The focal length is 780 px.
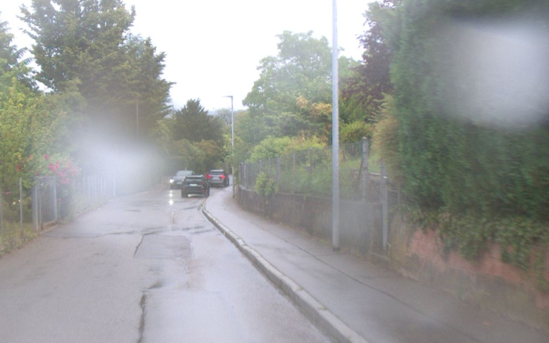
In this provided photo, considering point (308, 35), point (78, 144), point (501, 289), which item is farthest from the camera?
point (308, 35)

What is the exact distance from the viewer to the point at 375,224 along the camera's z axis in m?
12.9

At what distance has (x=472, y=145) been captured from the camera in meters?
8.10

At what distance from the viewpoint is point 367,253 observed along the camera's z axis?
1342 centimetres

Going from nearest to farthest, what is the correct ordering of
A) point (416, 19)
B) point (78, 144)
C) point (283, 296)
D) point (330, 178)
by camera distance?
1. point (416, 19)
2. point (283, 296)
3. point (330, 178)
4. point (78, 144)

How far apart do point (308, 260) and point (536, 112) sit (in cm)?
676

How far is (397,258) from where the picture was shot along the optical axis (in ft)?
38.2

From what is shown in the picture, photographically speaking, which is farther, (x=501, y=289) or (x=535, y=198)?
(x=501, y=289)

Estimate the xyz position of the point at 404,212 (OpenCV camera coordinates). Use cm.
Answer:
(185, 56, 1132)

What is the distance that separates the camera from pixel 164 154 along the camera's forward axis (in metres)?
62.8

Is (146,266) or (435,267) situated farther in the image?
(146,266)

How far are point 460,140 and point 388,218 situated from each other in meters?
3.40

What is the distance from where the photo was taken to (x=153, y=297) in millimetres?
9828

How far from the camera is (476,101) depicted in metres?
7.75

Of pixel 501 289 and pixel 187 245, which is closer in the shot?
pixel 501 289

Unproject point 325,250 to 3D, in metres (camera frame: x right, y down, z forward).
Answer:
(0.93, 1.38, 14.42)

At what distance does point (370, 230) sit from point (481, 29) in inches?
247

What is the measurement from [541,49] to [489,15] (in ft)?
3.00

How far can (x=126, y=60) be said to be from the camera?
58.4m

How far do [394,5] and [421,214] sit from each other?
2614mm

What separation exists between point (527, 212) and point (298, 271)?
14.4ft

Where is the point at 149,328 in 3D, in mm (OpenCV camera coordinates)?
(-1266, 1523, 7814)

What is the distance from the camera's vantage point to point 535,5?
644cm
